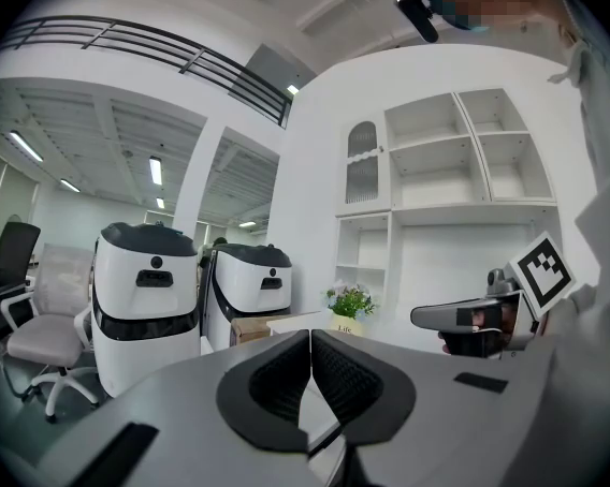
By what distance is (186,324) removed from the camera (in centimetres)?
66.1

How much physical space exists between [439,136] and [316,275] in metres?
1.223

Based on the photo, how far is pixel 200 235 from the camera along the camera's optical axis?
5.226m

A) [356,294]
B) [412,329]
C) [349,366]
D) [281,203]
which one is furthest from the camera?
[281,203]

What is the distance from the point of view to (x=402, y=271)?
77.7 cm

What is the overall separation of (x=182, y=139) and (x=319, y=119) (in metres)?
2.003

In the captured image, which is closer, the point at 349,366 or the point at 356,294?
the point at 349,366

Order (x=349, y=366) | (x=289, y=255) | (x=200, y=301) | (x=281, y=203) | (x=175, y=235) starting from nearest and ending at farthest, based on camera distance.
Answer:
1. (x=349, y=366)
2. (x=175, y=235)
3. (x=200, y=301)
4. (x=289, y=255)
5. (x=281, y=203)

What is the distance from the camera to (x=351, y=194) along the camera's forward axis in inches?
31.17

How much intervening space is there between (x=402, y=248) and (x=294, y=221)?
95.9cm

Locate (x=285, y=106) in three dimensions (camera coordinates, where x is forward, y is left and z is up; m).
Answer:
(2.242, 0.341, 2.272)

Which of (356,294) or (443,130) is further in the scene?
(443,130)

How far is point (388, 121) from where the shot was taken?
746mm

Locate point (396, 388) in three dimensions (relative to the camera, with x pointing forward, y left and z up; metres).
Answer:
(0.042, -0.034, -0.054)

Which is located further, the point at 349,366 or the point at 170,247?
the point at 170,247

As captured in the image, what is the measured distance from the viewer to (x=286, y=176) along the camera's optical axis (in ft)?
5.753

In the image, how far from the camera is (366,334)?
1.675 ft

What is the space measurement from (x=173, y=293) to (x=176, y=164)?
2.973 m

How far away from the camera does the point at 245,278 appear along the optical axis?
0.884 meters

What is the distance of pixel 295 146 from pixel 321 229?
1.168 m

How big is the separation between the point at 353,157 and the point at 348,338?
36.95 inches

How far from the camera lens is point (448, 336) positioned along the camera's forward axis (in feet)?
0.416

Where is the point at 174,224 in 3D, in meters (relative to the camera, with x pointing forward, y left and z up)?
(1.173, 1.109, 0.170)
